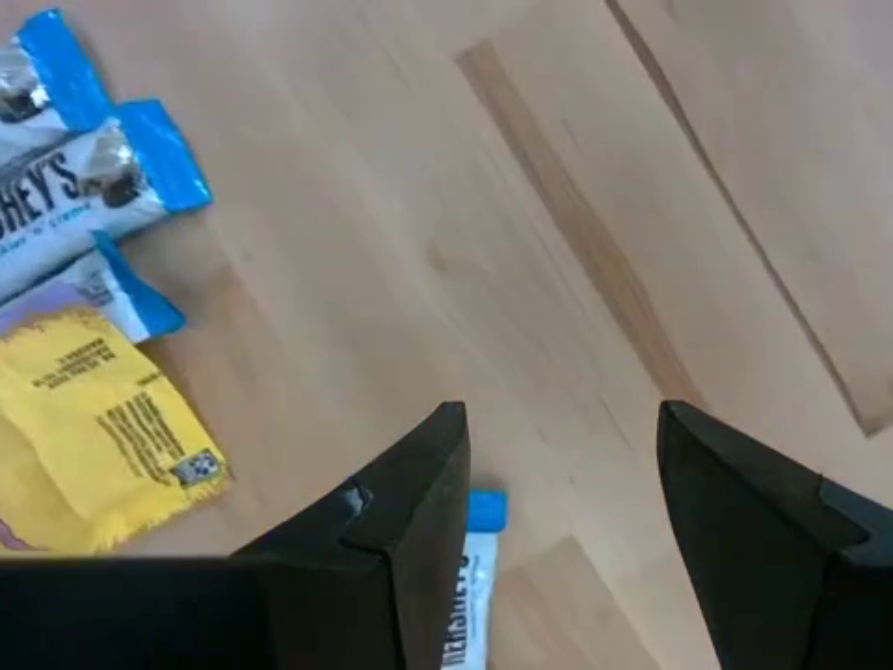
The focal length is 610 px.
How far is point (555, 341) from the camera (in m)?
0.176
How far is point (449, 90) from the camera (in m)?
0.171
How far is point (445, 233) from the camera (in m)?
0.175
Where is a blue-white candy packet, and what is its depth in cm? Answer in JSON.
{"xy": [105, 185], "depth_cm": 16.8}
